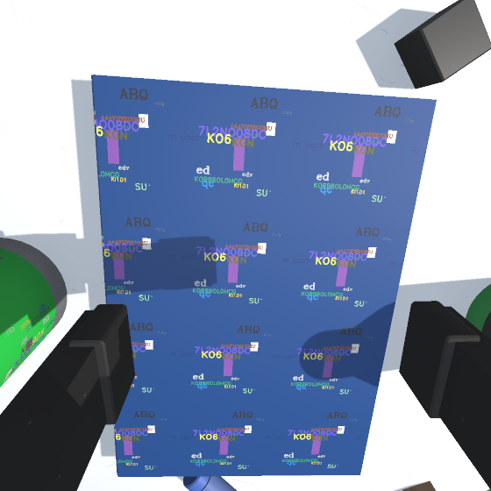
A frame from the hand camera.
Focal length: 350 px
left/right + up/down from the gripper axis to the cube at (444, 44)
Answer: 3.2 inches to the right, 3.8 inches up
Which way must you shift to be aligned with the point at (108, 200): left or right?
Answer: left
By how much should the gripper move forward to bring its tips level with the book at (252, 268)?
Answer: 3.1 inches
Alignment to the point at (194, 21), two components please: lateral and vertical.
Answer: 1.1 inches to the left, 4.3 inches up
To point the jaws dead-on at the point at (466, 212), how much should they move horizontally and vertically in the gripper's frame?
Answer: 4.9 inches to the right, 0.6 inches up
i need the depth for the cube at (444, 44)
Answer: 6.0 inches
